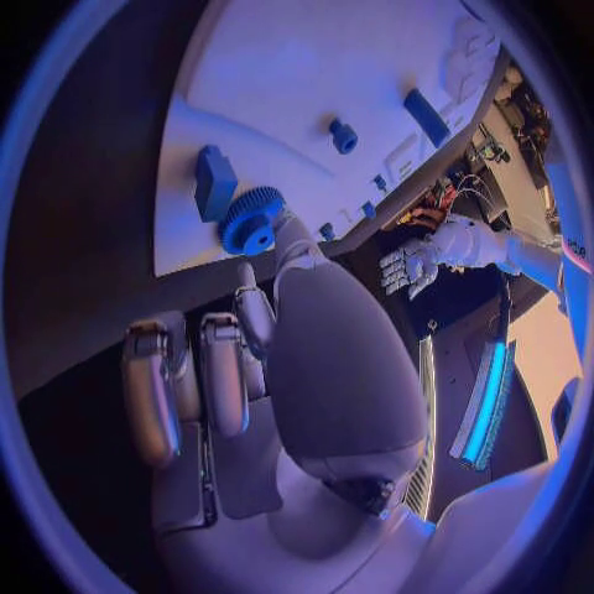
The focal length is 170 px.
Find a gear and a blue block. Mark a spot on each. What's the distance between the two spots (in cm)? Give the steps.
Gear: pixel (253, 222), depth ≈ 11.6 cm
Blue block: pixel (212, 180), depth ≈ 5.7 cm
Offset across the image ≈ 0.7 cm
Depth offset = 11.6 - 5.7 = 5.9 cm
Straight-line distance = √(offset across the image² + depth offset²) = √(0.7² + 5.9²) = 5.9 cm
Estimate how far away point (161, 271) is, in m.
0.113
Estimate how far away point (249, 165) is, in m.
0.087
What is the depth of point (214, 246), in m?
0.136
